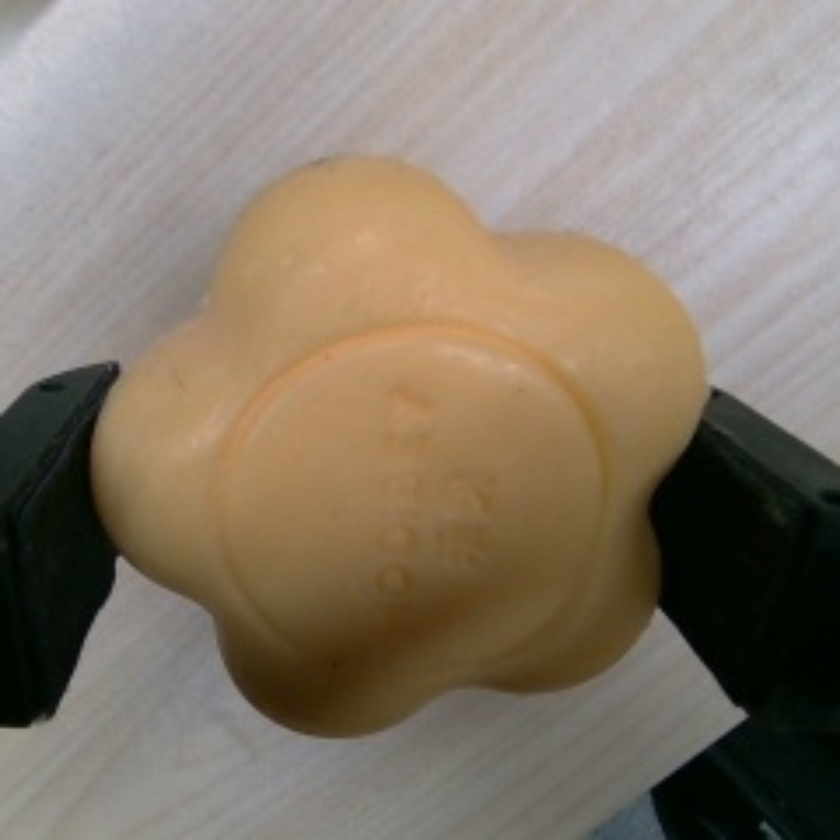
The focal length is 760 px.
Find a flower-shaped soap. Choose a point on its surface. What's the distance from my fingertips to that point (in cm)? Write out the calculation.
Where the fingertips would meet: pixel (386, 434), depth ~ 11.2 cm
Flower-shaped soap: pixel (386, 446), depth ~ 7.2 cm
Ahead = object depth - fingertip depth = 7.2 - 11.2 = -4.0 cm
Right of the fingertips ~ -0.3 cm
Down from the fingertips ~ 0.0 cm
Distance = sqrt(ahead**2 + right**2 + down**2) = sqrt((-4.0)**2 + (-0.3)**2 + 0.0**2) = 4.0 cm
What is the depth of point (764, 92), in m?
0.126
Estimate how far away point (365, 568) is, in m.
0.076
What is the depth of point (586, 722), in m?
0.151
